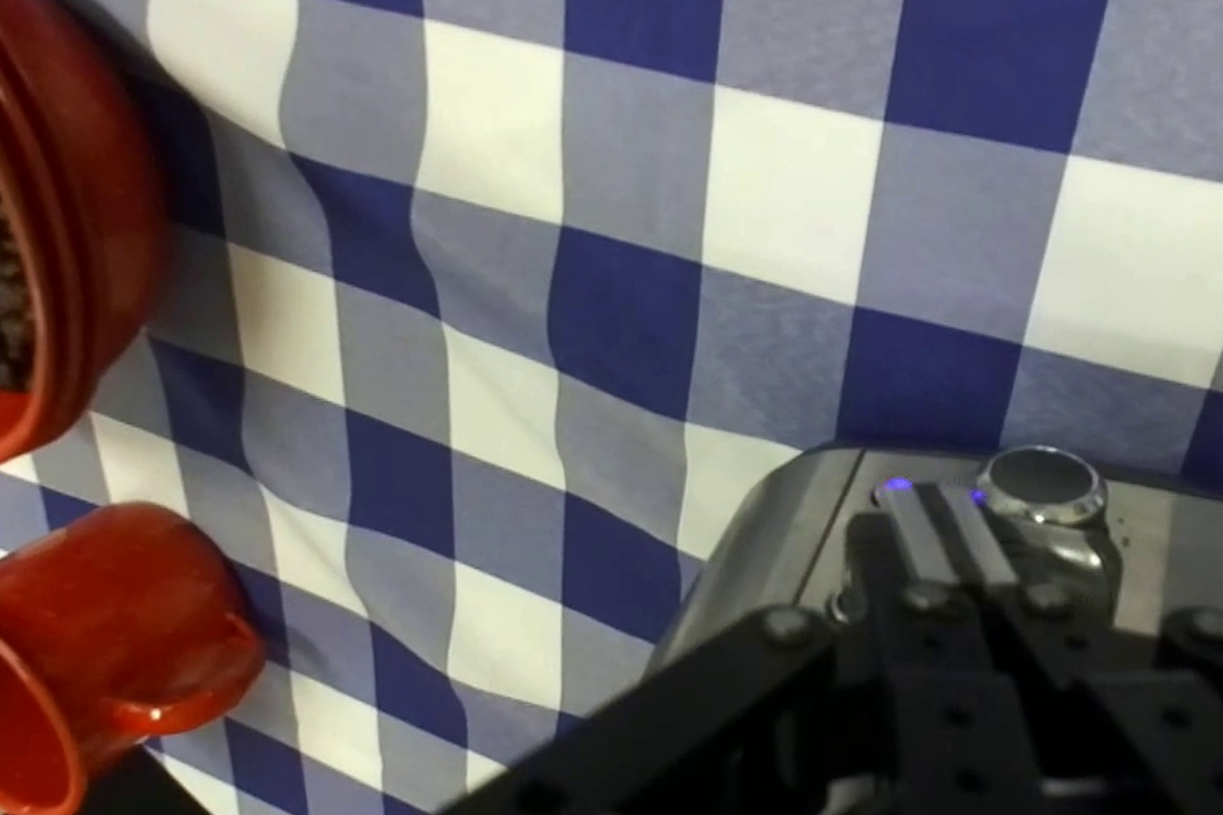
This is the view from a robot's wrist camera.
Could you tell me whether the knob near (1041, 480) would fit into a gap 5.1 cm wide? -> Yes.
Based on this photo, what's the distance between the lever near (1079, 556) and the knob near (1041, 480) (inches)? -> Roughly 0.7 in.
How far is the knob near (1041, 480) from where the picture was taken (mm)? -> Roughly 201 mm.
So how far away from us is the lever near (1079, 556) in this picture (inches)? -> Roughly 7.6 in.
